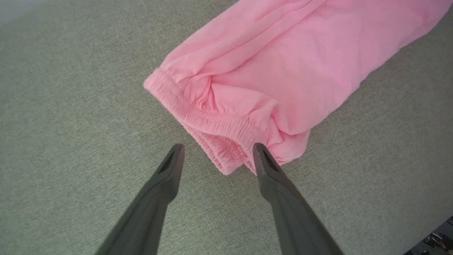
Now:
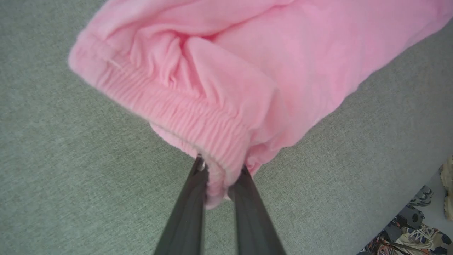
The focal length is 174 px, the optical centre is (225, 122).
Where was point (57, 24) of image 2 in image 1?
[134, 44]
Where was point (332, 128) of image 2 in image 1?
[365, 133]
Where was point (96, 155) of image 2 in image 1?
[161, 146]
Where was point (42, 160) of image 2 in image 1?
[121, 148]
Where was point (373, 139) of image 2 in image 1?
[409, 146]
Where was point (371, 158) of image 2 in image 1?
[406, 164]
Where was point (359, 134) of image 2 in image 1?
[393, 140]
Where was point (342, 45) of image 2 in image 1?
[375, 56]
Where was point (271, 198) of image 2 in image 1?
[304, 194]
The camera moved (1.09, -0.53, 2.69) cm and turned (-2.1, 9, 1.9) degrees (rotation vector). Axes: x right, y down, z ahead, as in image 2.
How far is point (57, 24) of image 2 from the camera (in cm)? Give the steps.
In image 1: (134, 44)
Lens distortion: too large to triangulate
Depth by eye ≈ 13.1 cm
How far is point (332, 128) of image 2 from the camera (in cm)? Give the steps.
In image 1: (365, 133)
Lens distortion: small
Without the rotation = (365, 133) rotated by (2.1, -9, -1.9) degrees = (325, 122)
Parallax in x = 325 − 332 = -7 px, too small to triangulate
Depth by eye ≈ 16.0 cm
